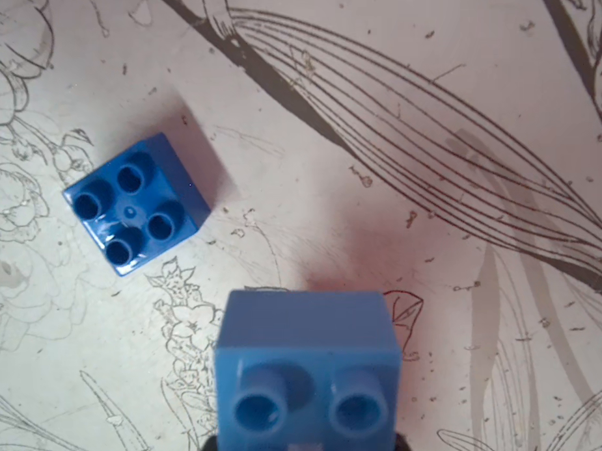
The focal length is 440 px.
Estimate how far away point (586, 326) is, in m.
0.166
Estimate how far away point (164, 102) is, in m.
0.147
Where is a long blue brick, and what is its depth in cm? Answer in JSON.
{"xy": [307, 437], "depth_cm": 7.5}
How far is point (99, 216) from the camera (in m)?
0.133
